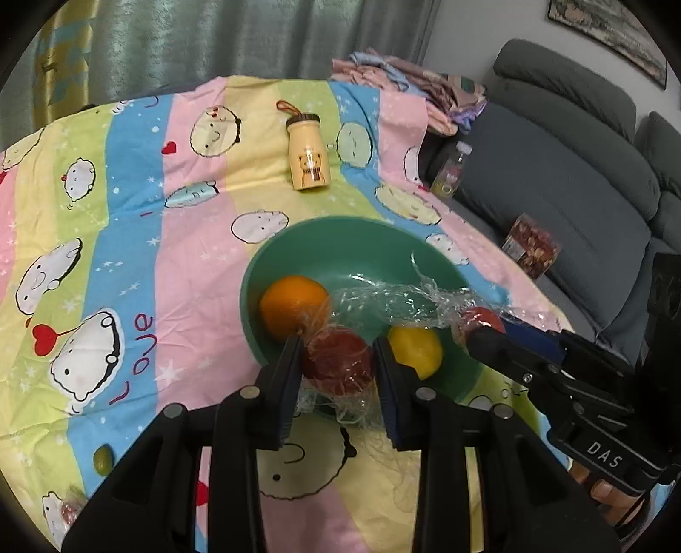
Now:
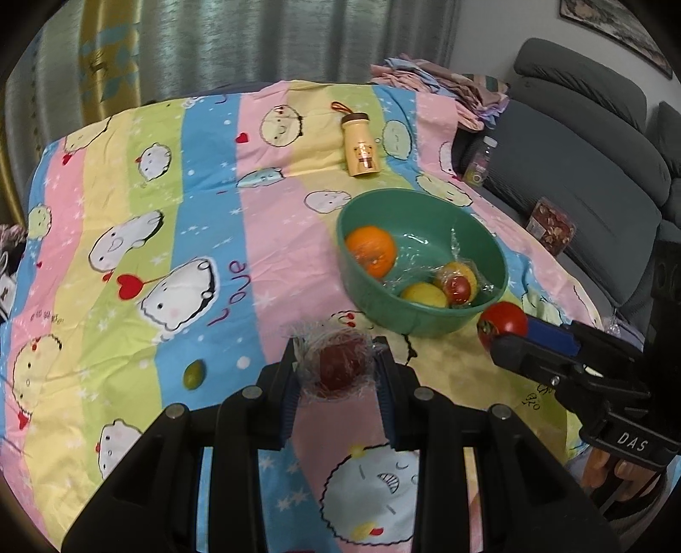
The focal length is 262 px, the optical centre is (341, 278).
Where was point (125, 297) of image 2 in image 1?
[40, 354]
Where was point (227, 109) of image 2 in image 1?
[156, 114]
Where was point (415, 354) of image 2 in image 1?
[354, 452]
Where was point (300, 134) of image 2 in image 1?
[237, 141]
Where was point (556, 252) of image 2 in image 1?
[536, 275]
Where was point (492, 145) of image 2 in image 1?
[466, 152]
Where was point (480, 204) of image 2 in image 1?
[450, 221]
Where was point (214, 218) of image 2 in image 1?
[130, 250]
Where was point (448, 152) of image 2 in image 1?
[415, 159]
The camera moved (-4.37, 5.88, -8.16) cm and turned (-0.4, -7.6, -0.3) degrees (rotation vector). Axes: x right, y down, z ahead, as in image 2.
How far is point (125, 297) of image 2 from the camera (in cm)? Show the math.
In image 1: (40, 354)
Lens distortion: too large to triangulate
Depth ≈ 25.8 cm
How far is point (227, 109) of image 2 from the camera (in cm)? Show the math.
In image 1: (156, 114)
Lens distortion: too large to triangulate
Depth ≈ 42.8 cm
